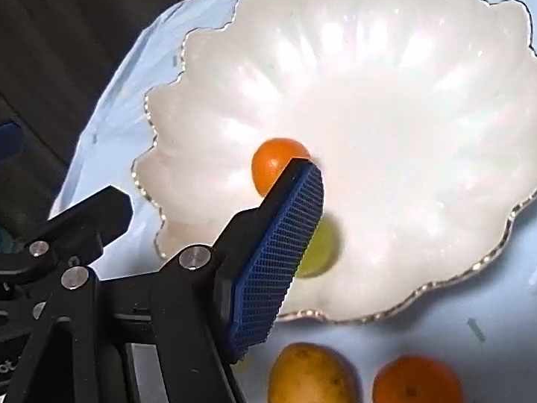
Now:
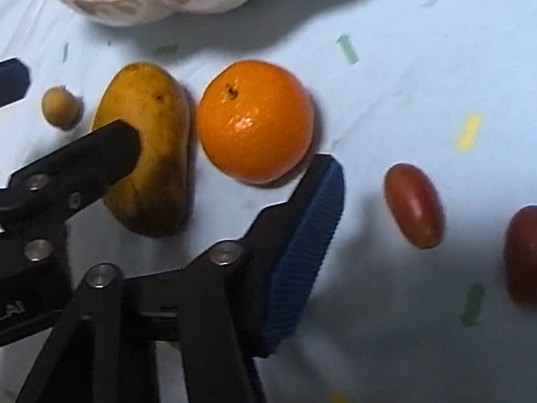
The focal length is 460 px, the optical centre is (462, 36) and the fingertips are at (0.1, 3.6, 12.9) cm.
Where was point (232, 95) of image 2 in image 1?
[408, 394]
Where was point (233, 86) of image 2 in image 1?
[408, 387]
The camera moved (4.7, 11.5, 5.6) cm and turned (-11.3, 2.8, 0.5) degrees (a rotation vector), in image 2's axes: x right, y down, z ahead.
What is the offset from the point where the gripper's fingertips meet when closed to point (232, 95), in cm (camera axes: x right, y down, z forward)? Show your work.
Same point in image 1: (408, 394)
Lens distortion: too large to triangulate
Estimated depth ≈ 14.4 cm
Right of the camera ≈ -8.0 cm
Down from the camera ≈ 2.0 cm
From the fingertips = (right, down, depth) - fingertips = (-8.0, 2.0, 14.4) - (0.1, 3.6, 12.9) = (-8.1, -1.6, 1.5) cm
Between the fingers? no
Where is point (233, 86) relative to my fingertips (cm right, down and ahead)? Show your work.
Same point in image 1: (408, 387)
Lens distortion: too large to triangulate
Estimated depth ≈ 14.6 cm
Right of the camera ≈ -8.0 cm
Down from the camera ≈ 1.7 cm
From the fingertips = (right, down, depth) - fingertips = (-8.0, 1.7, 14.6) - (0.1, 3.6, 12.9) = (-8.1, -1.9, 1.7) cm
Between the fingers? no
